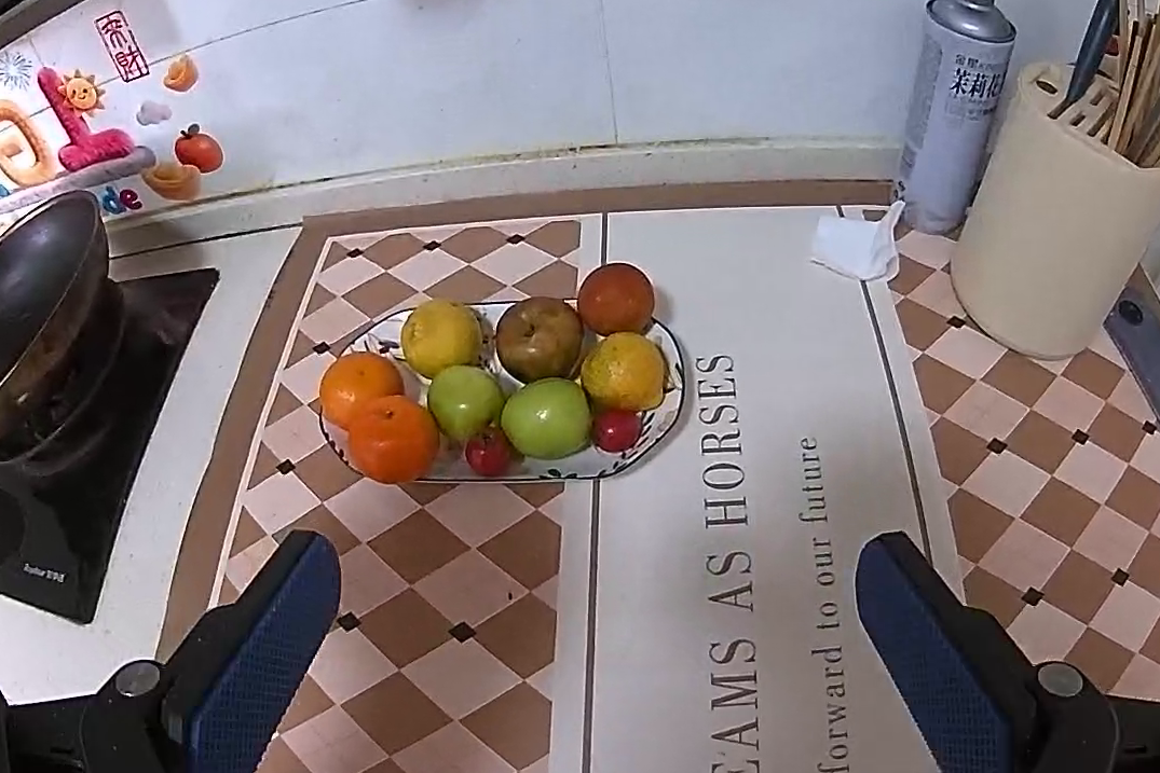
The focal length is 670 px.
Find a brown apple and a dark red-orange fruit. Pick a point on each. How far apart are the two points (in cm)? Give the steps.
Brown apple: at (538, 337), depth ≈ 46.6 cm
Dark red-orange fruit: at (617, 300), depth ≈ 47.0 cm
Gap in the image plane ≈ 6.1 cm
Depth gap = 47.0 - 46.6 = 0.4 cm
Straight-line distance = √(gap in the image plane² + depth gap²) = √(6.1² + 0.4²) = 6.1 cm
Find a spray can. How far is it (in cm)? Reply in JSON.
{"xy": [957, 106], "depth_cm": 46.4}
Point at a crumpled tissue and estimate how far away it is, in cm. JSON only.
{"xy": [860, 246], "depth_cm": 55.7}
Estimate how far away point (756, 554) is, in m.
0.417
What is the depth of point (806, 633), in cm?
38.0
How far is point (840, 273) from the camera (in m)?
0.554
